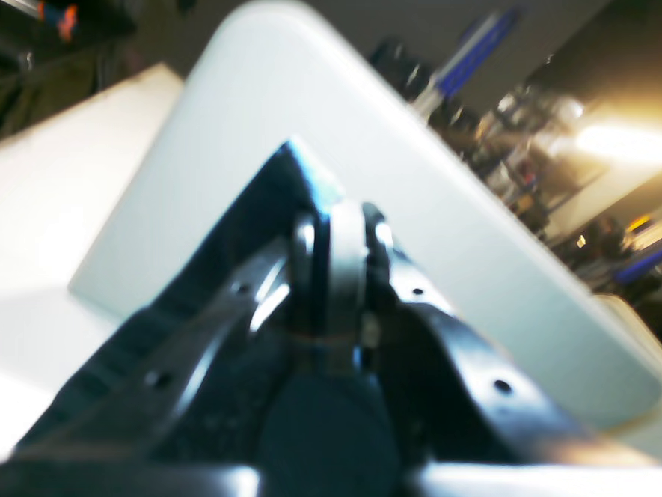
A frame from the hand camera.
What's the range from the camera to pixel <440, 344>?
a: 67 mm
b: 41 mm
a

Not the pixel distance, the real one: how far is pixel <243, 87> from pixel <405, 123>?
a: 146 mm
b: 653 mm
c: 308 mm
a

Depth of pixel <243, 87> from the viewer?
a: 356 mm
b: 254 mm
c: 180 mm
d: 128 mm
a

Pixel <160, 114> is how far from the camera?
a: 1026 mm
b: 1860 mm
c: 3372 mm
a

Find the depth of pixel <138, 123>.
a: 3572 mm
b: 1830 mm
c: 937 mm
c

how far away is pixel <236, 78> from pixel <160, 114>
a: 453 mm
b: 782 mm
b

